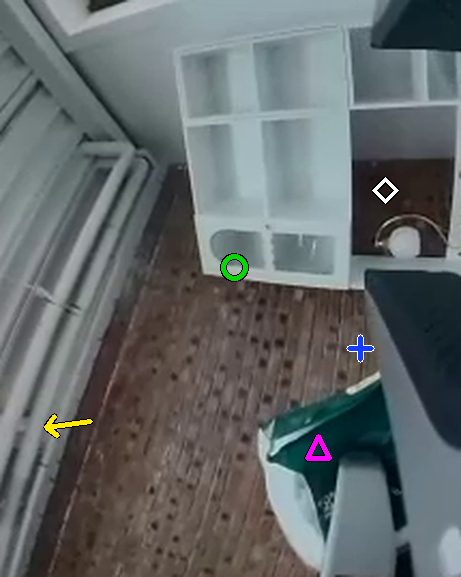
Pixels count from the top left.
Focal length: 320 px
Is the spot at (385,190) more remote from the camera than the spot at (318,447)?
Yep.

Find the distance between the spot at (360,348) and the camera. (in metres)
1.44 meters.

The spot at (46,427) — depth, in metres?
1.61 meters.

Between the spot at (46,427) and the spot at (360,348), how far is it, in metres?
1.58 meters.

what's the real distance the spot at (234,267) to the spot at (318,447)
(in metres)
1.24 meters.

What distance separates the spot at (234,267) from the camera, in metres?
1.43 meters.

